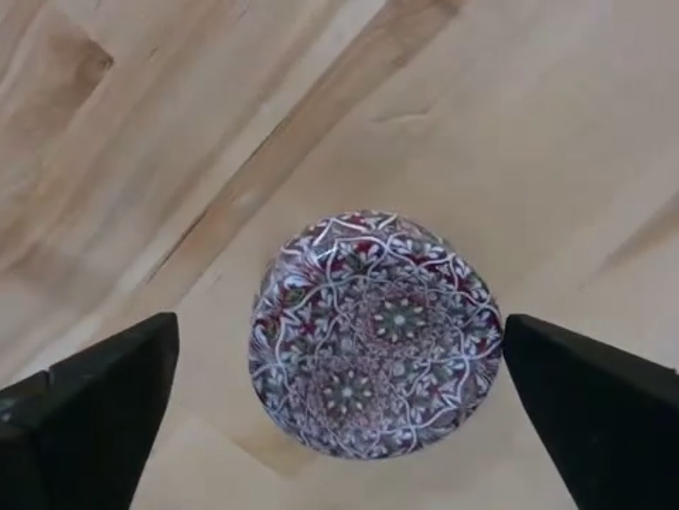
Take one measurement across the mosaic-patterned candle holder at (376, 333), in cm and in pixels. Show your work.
Actual size ≈ 6.7 cm
Edges: (260, 289), (488, 391)
Apparent size = √((488 − 260)² + (391 − 289)²) = 250 px
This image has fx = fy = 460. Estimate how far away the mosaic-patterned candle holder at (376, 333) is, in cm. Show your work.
Depth = focal length × actual size ÷ apparent size = 460 × 6.7 ÷ 250 = 12.3 cm
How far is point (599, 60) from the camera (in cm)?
13.5
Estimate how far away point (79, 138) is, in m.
0.14
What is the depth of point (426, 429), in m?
0.13
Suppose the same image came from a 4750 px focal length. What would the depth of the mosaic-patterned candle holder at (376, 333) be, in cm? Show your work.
Depth = focal length × actual size ÷ apparent size = 4750 × 6.7 ÷ 250 = 127.3 cm
